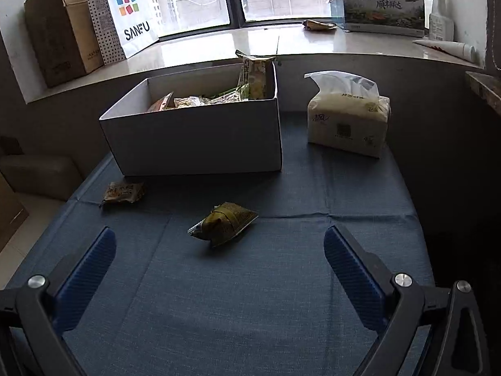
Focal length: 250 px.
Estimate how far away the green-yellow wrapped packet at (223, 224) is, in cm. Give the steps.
True span ≈ 4.3 cm
Edges: (211, 210), (234, 237)
Span in pixels = √((234 - 211)² + (237 - 210)²) = 35 px
Distance from the camera = focal length · true span / span in pixels = 250 · 4.3 / 35 = 30.7 cm
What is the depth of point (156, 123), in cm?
36.7
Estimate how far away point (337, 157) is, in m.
0.377
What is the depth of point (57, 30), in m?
0.691
